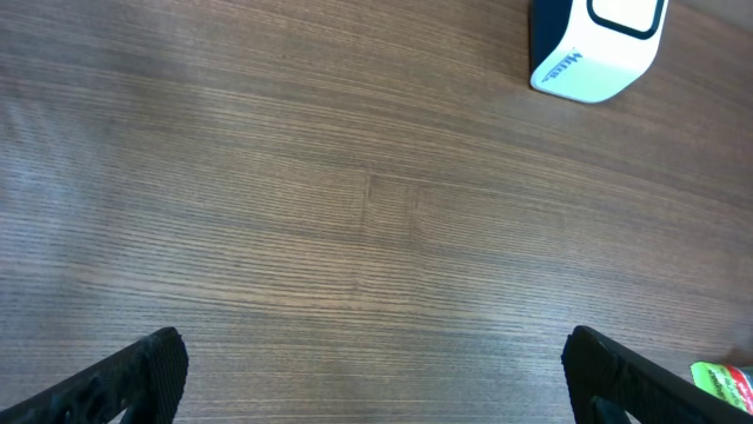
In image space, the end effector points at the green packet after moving down.
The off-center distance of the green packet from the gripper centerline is eleven inches right.
